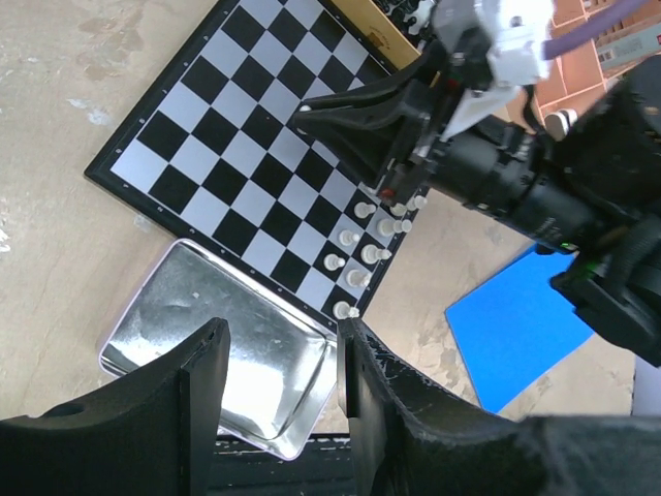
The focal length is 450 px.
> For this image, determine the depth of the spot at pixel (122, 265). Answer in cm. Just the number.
35.8
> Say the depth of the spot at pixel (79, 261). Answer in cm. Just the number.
34.2
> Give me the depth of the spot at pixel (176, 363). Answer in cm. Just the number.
9.7
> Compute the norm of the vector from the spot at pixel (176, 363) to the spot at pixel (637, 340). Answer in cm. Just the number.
25.9
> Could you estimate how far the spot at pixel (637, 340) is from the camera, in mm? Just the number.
253
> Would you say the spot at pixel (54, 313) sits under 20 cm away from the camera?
no
